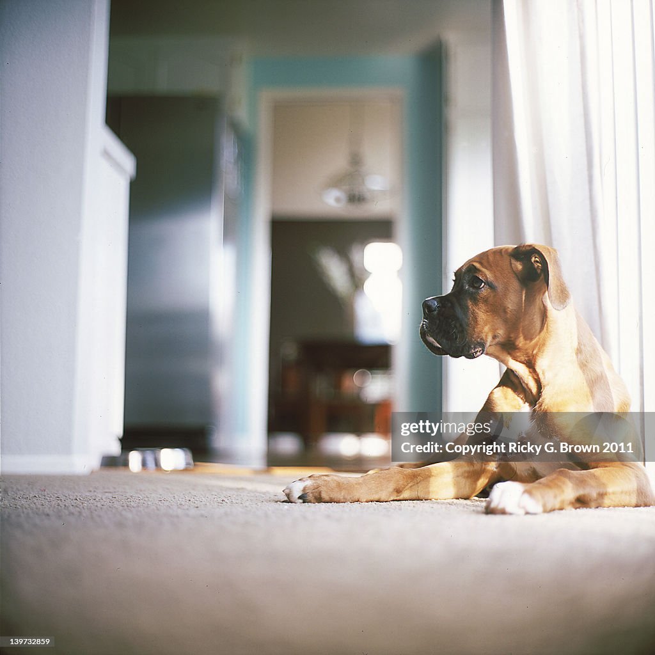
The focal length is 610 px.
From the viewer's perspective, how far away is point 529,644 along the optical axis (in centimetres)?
65

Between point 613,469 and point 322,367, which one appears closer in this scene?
point 613,469

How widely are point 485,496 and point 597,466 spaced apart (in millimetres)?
158

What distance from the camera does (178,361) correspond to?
7.88 ft

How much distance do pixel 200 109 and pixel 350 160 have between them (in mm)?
2117

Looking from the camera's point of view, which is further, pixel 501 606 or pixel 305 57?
pixel 305 57

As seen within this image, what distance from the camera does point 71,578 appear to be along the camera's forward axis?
658 millimetres

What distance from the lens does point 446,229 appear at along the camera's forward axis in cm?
103

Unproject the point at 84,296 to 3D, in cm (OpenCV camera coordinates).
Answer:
(-49, -6, 123)

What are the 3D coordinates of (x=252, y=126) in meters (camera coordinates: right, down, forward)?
(-0.39, -1.06, 3.21)

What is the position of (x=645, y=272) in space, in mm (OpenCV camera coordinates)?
(485, -84, 933)

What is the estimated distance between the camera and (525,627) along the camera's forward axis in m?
0.64

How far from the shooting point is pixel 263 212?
133 inches

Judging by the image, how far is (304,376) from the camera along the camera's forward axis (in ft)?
17.2

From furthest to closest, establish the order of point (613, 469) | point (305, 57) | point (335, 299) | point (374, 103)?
point (335, 299)
point (374, 103)
point (305, 57)
point (613, 469)

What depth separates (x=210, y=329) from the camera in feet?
8.23

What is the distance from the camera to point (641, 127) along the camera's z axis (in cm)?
95

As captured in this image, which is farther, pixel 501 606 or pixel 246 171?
pixel 246 171

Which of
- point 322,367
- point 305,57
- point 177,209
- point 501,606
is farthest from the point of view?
point 322,367

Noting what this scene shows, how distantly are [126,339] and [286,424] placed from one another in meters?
3.51

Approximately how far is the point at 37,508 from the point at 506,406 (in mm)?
649

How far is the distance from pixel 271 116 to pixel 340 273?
318 centimetres

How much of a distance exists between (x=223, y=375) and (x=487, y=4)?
80.0 inches
